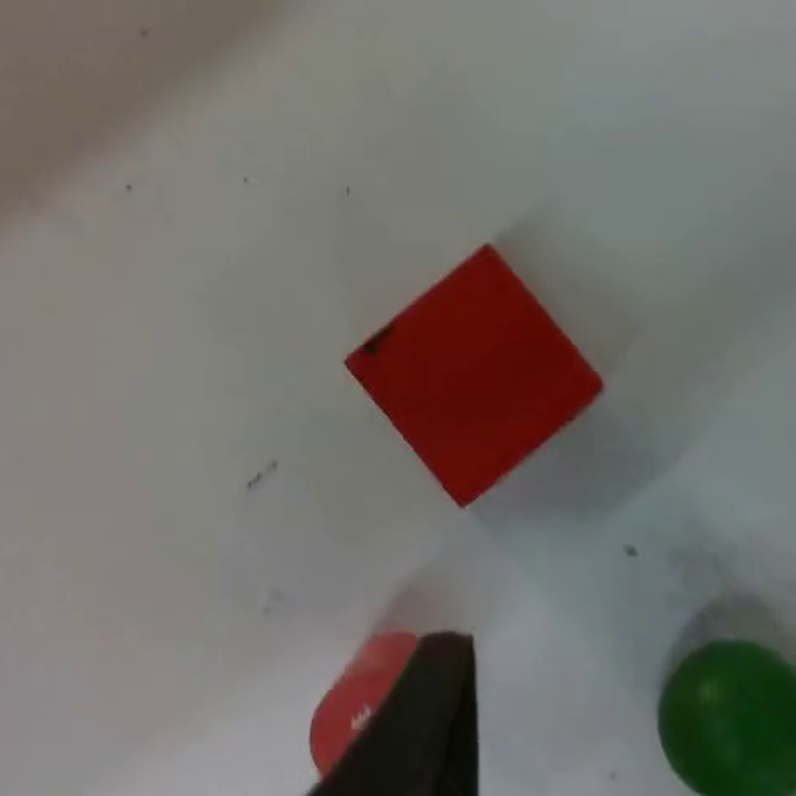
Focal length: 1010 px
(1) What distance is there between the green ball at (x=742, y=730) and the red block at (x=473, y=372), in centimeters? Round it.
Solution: 12 cm
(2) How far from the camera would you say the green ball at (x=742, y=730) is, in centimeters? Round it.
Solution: 26 cm
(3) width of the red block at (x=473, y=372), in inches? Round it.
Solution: 2 in
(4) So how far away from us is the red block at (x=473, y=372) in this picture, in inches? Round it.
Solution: 10 in
